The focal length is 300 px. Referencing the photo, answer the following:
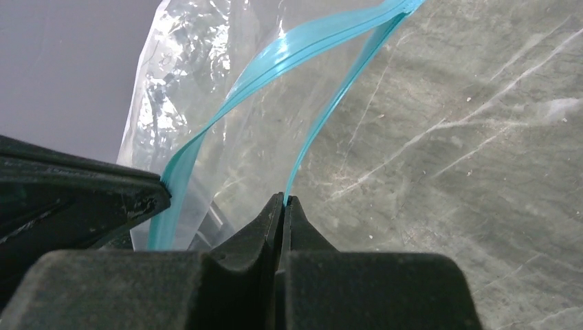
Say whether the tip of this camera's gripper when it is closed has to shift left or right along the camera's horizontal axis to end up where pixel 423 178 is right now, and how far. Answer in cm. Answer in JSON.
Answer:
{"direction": "right", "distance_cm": 9.9}

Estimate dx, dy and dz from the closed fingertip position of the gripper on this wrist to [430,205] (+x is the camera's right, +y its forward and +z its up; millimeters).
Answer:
(103, 68, -12)

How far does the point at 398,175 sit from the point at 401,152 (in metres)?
0.018

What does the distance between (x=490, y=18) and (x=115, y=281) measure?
0.802ft

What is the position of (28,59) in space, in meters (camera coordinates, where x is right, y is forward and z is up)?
(-0.332, 0.366, 0.129)

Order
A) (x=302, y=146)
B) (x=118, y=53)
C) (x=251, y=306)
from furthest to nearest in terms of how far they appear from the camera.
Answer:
(x=118, y=53)
(x=302, y=146)
(x=251, y=306)

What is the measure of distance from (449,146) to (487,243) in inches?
2.70

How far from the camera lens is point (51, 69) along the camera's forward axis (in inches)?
15.20

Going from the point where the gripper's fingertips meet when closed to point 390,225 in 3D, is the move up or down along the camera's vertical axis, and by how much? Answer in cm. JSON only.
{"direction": "down", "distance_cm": 3.0}

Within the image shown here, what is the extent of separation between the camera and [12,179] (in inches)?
3.81

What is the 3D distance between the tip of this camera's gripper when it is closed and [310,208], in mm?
138

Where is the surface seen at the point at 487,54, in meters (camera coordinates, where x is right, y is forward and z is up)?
(0.126, 0.195, 0.072)

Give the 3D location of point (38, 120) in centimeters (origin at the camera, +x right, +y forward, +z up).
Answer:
(-36.2, 41.3, 6.0)

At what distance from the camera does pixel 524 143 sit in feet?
0.599

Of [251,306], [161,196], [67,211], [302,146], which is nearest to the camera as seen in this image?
[251,306]

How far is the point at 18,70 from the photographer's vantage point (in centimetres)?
36.6

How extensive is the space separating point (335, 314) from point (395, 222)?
8.60 inches

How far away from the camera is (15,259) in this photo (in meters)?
0.107

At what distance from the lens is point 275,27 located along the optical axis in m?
0.317

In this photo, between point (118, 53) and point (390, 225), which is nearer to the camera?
point (390, 225)

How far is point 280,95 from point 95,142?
1.192 ft

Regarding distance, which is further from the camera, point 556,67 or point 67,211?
point 556,67

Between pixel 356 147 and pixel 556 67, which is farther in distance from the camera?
pixel 356 147

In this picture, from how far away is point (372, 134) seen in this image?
0.805 feet

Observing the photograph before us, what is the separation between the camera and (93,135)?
47.7 centimetres

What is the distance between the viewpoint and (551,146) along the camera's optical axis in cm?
17.5

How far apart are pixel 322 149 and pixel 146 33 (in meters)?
0.341
